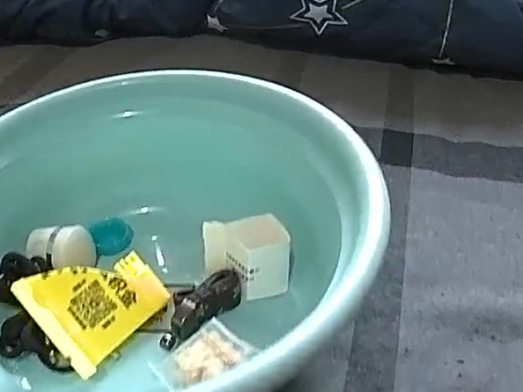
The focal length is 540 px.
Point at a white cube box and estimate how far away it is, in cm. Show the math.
Position in the image: (251, 254)
Edges: (243, 219), (253, 300)
Size in the image = sqrt((253 - 243)^2 + (300 - 219)^2) = 82 px
Real size ≈ 4.9 cm
Depth = focal length * real size / size in the image = 540 * 4.9 / 82 = 32.3 cm
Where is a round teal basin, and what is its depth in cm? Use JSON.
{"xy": [330, 159], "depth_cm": 29.0}
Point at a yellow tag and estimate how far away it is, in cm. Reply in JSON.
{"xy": [88, 313], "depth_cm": 30.3}
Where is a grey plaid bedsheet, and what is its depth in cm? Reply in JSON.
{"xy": [480, 282], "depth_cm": 31.9}
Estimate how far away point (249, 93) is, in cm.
33.5
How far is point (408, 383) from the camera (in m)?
0.278
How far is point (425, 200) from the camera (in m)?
0.379
